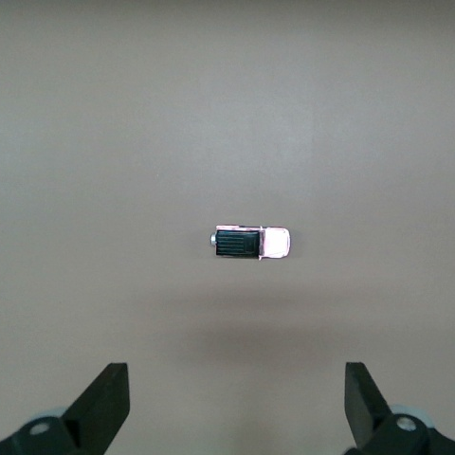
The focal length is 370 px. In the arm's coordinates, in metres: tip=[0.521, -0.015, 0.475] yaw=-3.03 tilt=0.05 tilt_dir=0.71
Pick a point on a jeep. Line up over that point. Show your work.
Jeep: pixel (251, 243)
Going straight down, the gripper lands at: (266, 237)
Offset right in the picture ~ -0.024 m
Offset up in the picture ~ -0.006 m
Picture right, in the arm's axes = (cos(yaw), sin(yaw)) = (cos(-3.03), sin(-3.03)) = (-0.994, -0.111)
Picture up, in the arm's axes = (-sin(yaw), cos(yaw)) = (0.111, -0.994)
Move = offset right * picture right + offset up * picture up = -0.024 * (-0.994, -0.111) + (-0.006) * (0.111, -0.994) = (0.023, 0.009) m
Target = tip + move = (0.521, -0.015) + (0.023, 0.009) = (0.544, -0.006) m
Distance to move = sqrt(0.023**2 + 0.009**2) = 0.025 m
Lined up before the move (within 0.02 m)? 0.025 >= 0.02, so no
